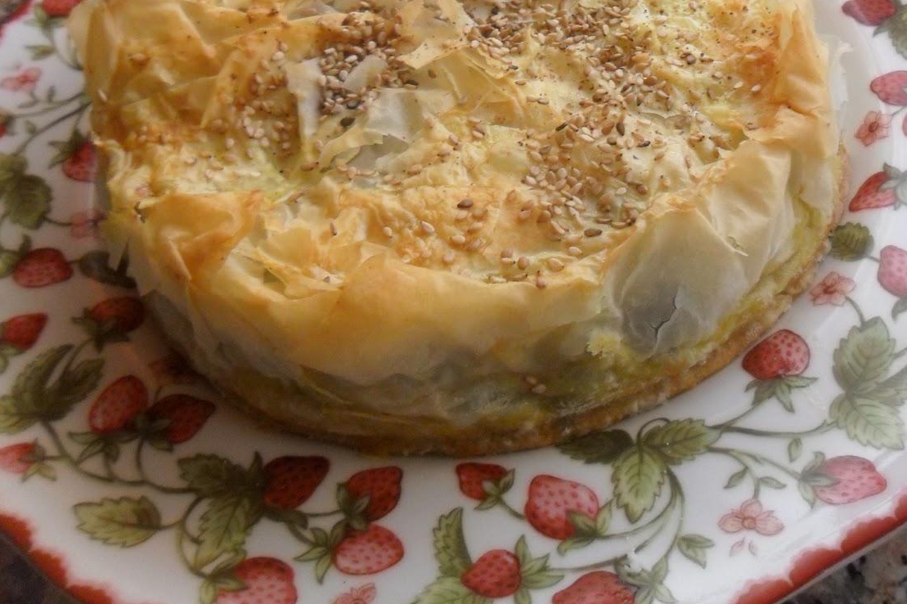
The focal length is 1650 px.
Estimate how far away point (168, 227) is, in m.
0.412
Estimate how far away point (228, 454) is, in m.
0.414
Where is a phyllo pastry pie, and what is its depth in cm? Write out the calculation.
Pixel: (460, 141)
Opposite edges: (93, 125), (837, 151)
Span in the image = √((837 - 93)² + (151 - 125)²) = 744 px
Real span ≈ 19.5 cm
Distance = focal length × real span / span in the image = 1650 × 19.5 / 744 = 43.2 cm
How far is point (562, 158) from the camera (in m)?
0.425
